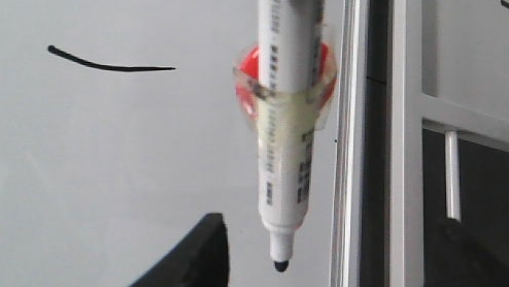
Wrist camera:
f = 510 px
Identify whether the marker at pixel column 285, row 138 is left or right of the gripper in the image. Pretty sure it's left.
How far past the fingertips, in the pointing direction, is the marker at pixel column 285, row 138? Roughly 0.019 metres ahead of the tips.
